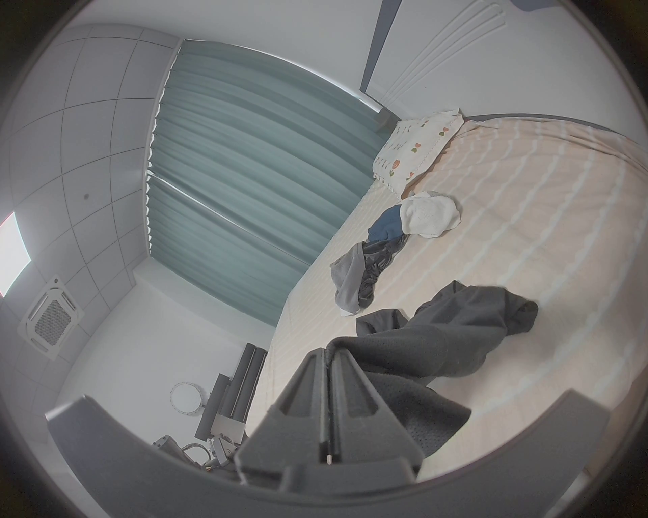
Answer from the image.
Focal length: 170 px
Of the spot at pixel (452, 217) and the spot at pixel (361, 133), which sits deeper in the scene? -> the spot at pixel (361, 133)
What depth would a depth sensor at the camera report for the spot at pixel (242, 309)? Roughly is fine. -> 9 ft
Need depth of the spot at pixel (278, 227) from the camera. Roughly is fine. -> 6 ft
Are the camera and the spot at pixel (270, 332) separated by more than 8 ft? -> yep
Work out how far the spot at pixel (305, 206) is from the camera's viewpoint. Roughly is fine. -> 6 ft
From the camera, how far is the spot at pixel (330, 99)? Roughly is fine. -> 4 ft
